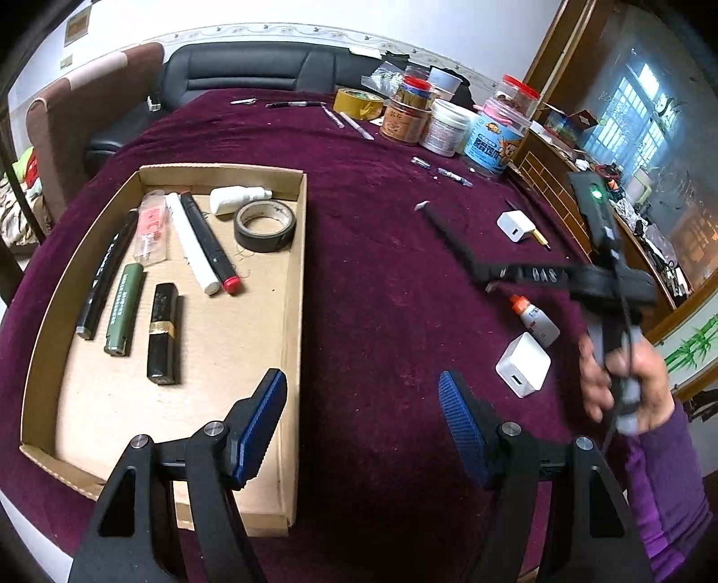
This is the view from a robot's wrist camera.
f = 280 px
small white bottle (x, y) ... (238, 198)
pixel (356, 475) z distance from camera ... 15 cm.
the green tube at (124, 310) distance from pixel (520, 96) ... 63 cm.
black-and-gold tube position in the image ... (163, 334)
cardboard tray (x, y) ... (299, 314)
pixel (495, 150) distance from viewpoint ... 42 cm.
